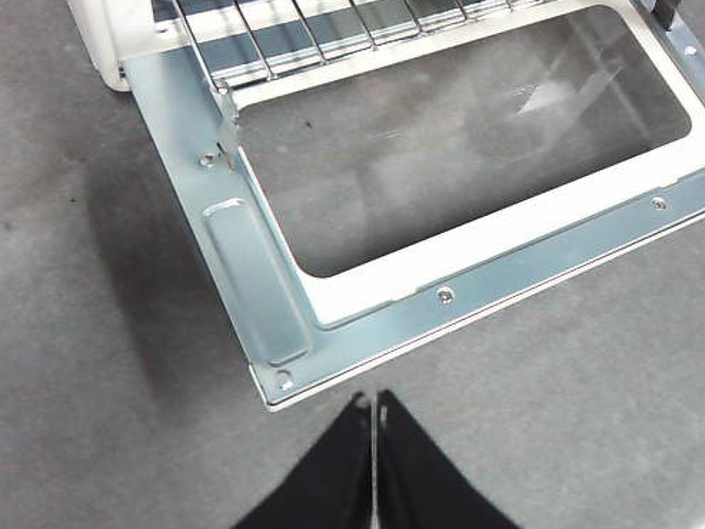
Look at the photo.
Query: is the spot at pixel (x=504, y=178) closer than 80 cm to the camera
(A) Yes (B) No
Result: A
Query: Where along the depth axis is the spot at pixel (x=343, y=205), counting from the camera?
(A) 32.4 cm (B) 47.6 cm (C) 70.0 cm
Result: A
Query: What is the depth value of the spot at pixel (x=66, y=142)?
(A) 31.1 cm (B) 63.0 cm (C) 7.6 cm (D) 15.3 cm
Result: A
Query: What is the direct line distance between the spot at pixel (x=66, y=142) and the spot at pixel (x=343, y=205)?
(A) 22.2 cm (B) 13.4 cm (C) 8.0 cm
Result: B
